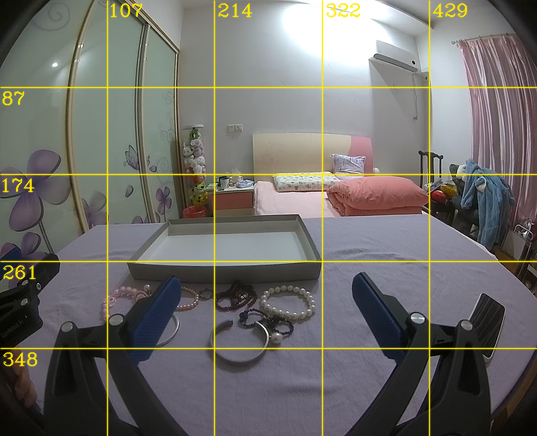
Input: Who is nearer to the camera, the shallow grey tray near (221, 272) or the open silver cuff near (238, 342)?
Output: The open silver cuff.
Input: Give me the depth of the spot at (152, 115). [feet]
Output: 4.9 ft.
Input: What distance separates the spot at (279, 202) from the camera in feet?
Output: 5.5 ft.
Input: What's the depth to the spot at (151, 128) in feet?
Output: 5.0 ft.
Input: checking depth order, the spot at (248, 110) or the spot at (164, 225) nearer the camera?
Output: The spot at (164, 225).
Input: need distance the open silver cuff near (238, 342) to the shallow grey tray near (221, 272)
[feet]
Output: 0.4 ft.
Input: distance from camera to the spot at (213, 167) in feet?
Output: 7.6 ft.
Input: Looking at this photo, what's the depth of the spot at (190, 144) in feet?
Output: 6.6 ft.
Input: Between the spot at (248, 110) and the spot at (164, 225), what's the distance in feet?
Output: 6.8 ft.
